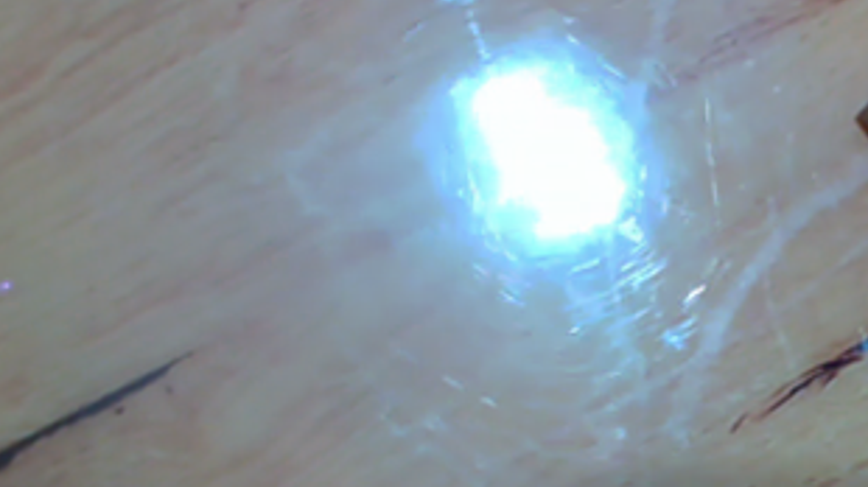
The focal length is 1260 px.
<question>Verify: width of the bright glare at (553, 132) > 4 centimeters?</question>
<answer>No</answer>
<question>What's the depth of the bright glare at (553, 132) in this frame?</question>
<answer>22.9 centimeters</answer>
